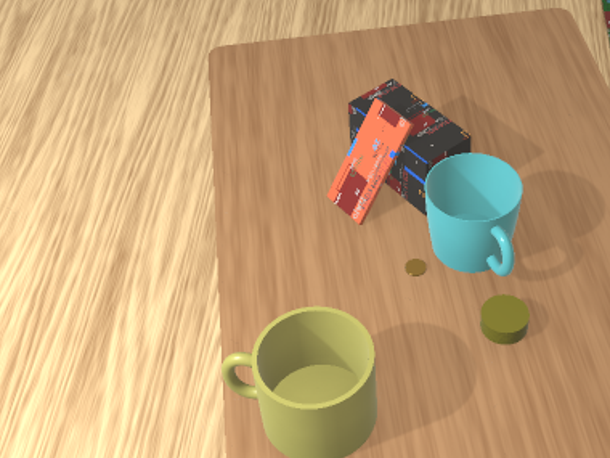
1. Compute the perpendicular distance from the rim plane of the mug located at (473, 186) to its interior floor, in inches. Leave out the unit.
2.7
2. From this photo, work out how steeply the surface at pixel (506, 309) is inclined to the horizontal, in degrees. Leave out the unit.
0
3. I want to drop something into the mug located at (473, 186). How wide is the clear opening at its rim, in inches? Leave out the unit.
3.2
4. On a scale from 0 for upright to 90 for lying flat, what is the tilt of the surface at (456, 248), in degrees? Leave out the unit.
6
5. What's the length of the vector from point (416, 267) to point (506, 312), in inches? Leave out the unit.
3.8
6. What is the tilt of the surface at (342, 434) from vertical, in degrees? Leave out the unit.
0
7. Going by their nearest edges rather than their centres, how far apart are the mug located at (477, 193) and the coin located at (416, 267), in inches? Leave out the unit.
0.5
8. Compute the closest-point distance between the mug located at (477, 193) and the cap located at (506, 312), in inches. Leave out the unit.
0.6
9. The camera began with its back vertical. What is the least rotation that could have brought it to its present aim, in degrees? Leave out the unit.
47
